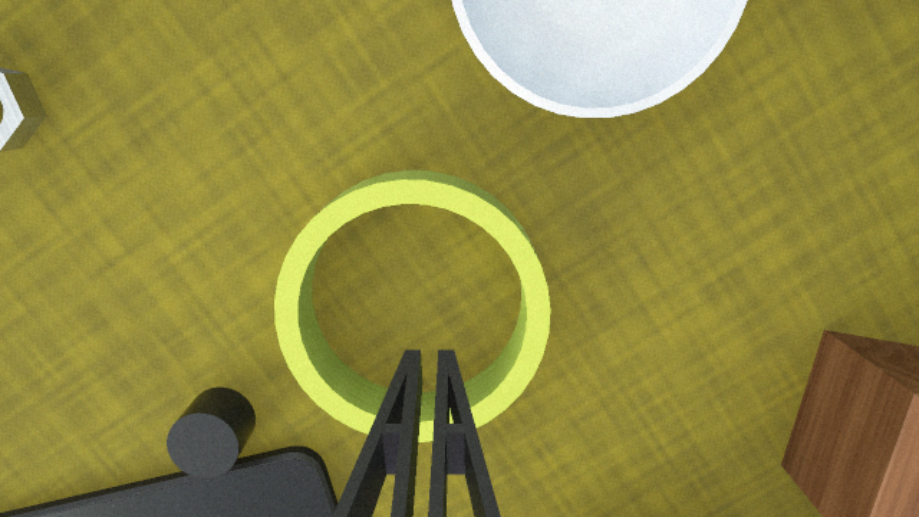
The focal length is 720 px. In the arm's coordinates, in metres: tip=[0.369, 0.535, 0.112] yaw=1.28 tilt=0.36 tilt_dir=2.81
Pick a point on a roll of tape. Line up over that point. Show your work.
Roll of tape: at (353, 388)
Where the gripper would land: (441, 264)
Error right in the image ≈ -0.031 m
Error up in the image ≈ -0.042 m
Image right, in the arm's axes = (cos(yaw), sin(yaw)) = (cos(1.28), sin(1.28)) = (0.287, 0.958)
Image up, in the arm's axes = (-sin(yaw), cos(yaw)) = (-0.958, 0.287)
Move = error right * image right + error up * image up = -0.031 * (0.287, 0.958) + (-0.042) * (-0.958, 0.287) = (0.031, -0.042) m
Target = tip + move = (0.369, 0.535) + (0.031, -0.042) = (0.400, 0.493) m
Length of the move = sqrt(0.031^2 + (-0.042)^2) = 0.052 m
Lined up already (within 0.02 m)? 0.052 >= 0.02, so no
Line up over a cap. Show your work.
Cap: at (211, 432)
Where the gripper would land: (441, 264)
Error right in the image ≈ -0.081 m
Error up in the image ≈ -0.053 m
Image right, in the arm's axes = (cos(yaw), sin(yaw)) = (cos(1.28), sin(1.28)) = (0.287, 0.958)
Image up, in the arm's axes = (-sin(yaw), cos(yaw)) = (-0.958, 0.287)
Move = error right * image right + error up * image up = -0.081 * (0.287, 0.958) + (-0.053) * (-0.958, 0.287) = (0.028, -0.093) m
Target = tip + move = (0.369, 0.535) + (0.028, -0.093) = (0.397, 0.442) m
Length of the move = sqrt(0.028^2 + (-0.093)^2) = 0.097 m
Lined up already (within 0.02 m)? 0.097 >= 0.02, so no
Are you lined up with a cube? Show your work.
Cube: at (859, 430)
Where the gripper would land: (441, 264)
Error right in the image ≈ 0.135 m
Error up in the image ≈ -0.046 m
Image right, in the arm's axes = (cos(yaw), sin(yaw)) = (cos(1.28), sin(1.28)) = (0.287, 0.958)
Image up, in the arm's axes = (-sin(yaw), cos(yaw)) = (-0.958, 0.287)
Move = error right * image right + error up * image up = 0.135 * (0.287, 0.958) + (-0.046) * (-0.958, 0.287) = (0.083, 0.116) m
Target = tip + move = (0.369, 0.535) + (0.083, 0.116) = (0.452, 0.651) m
Length of the move = sqrt(0.083^2 + 0.116^2) = 0.143 m
Lined up (within 0.02 m)? 0.143 >= 0.02, so no
